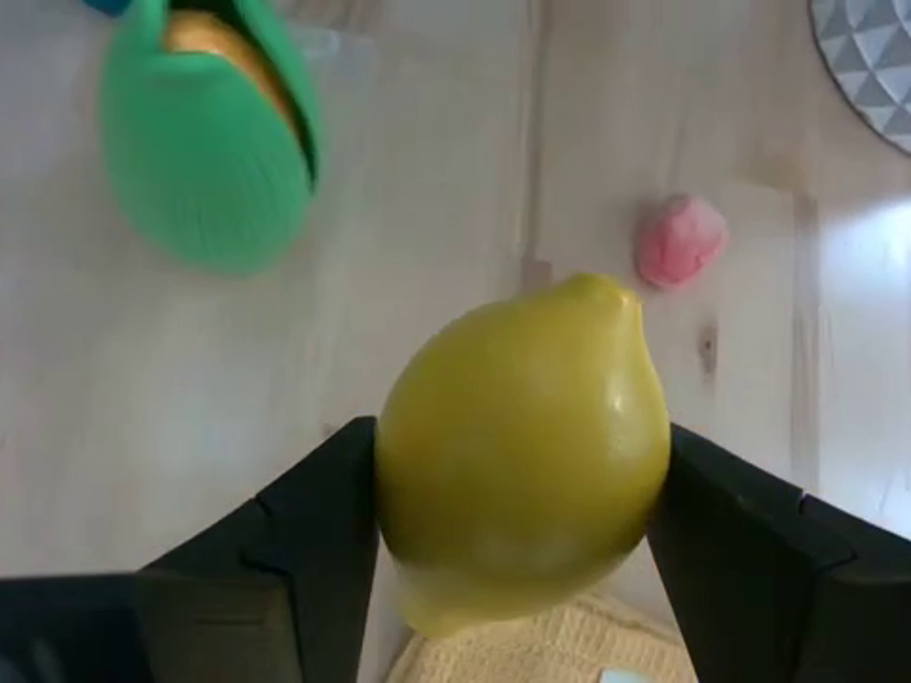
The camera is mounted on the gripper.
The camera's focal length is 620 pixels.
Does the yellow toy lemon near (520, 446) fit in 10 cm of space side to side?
Yes.
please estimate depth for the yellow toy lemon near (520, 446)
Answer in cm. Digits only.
8.1
